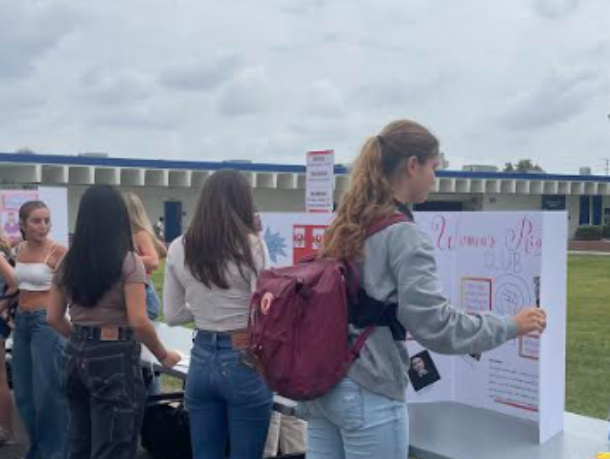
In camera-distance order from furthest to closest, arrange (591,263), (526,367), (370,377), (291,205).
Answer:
(291,205), (591,263), (526,367), (370,377)

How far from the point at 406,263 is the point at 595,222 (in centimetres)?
5912

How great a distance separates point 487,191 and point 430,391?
49791mm

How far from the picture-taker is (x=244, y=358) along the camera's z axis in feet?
11.1

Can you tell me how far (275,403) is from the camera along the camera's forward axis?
421cm

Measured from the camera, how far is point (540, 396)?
133 inches

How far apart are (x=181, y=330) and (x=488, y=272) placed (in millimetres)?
3841

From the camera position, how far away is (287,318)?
2.87 meters

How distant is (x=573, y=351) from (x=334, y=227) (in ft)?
28.6

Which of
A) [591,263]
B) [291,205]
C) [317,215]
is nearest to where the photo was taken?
[317,215]

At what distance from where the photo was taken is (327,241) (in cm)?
300

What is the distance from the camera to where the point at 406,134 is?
298 centimetres

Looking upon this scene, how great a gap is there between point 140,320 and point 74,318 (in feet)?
1.02

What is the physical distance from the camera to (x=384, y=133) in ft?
9.91

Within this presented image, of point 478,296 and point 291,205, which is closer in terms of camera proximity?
point 478,296

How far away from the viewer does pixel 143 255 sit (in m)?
5.37

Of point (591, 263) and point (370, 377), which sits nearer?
point (370, 377)

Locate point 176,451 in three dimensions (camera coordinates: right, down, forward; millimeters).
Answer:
(-865, 1487, 6001)

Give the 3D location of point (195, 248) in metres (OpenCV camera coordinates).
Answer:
(-0.44, 0.08, 3.62)

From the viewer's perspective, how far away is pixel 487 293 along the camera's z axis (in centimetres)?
369

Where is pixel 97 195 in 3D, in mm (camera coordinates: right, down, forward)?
(-921, -149, 4050)

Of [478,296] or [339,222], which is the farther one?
[478,296]

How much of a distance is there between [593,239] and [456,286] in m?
46.1
